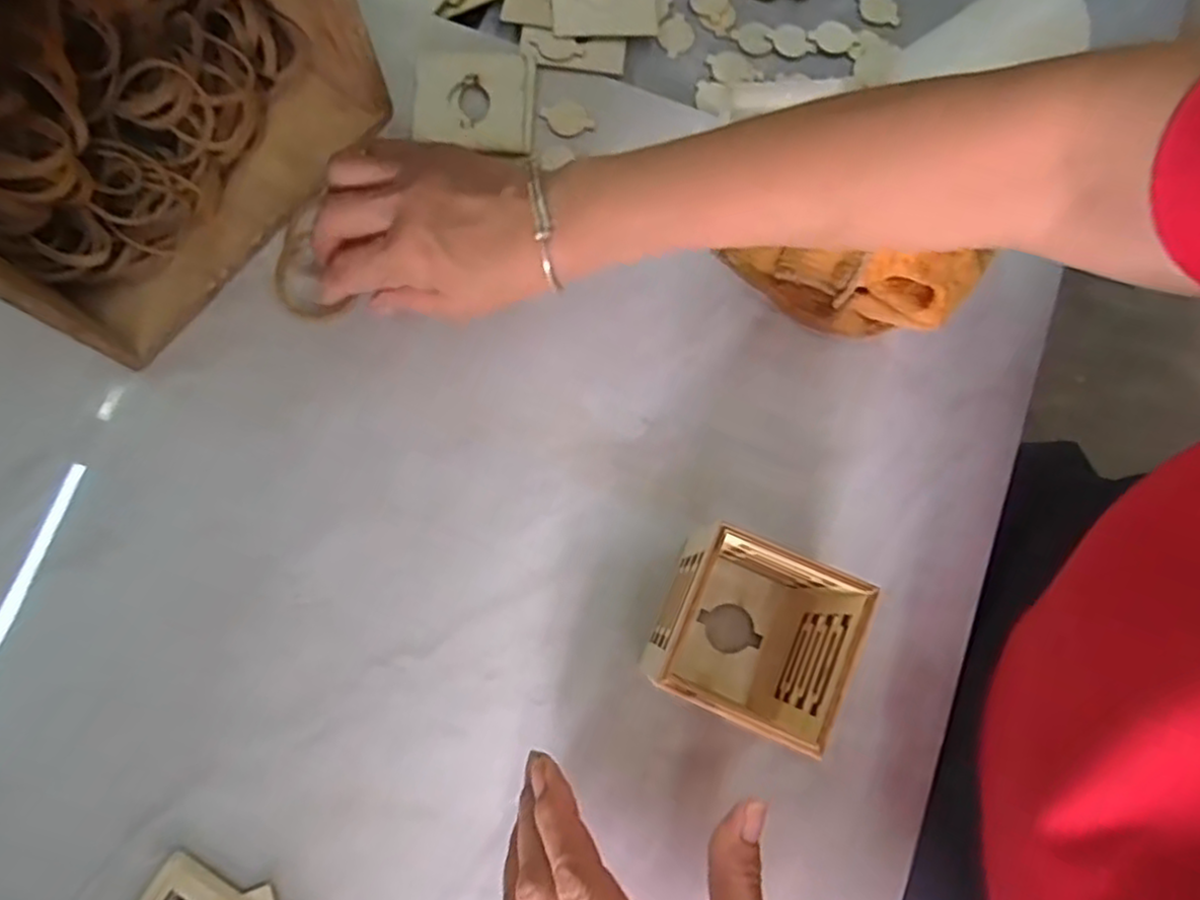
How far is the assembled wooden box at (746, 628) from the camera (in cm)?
30.8
